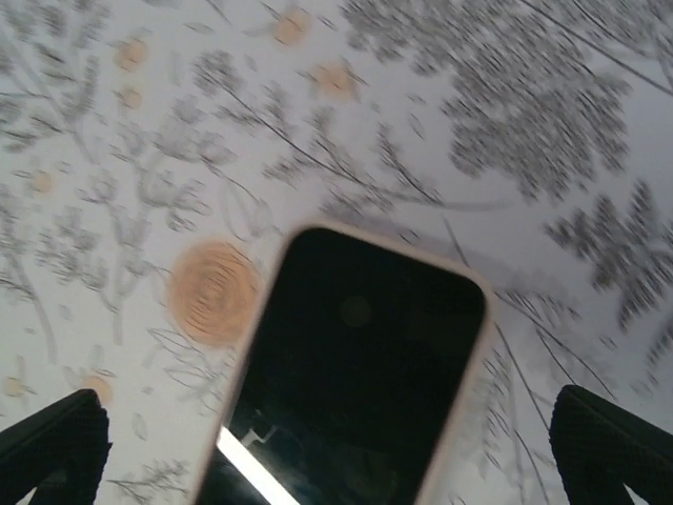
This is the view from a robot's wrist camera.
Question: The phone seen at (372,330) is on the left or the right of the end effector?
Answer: right

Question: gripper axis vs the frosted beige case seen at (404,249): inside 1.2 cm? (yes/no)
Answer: no

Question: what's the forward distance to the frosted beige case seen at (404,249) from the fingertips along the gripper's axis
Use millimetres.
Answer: about 73 mm

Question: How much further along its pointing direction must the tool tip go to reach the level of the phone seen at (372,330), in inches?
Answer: about 2.3 in

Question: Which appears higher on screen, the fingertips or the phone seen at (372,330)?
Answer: the phone seen at (372,330)

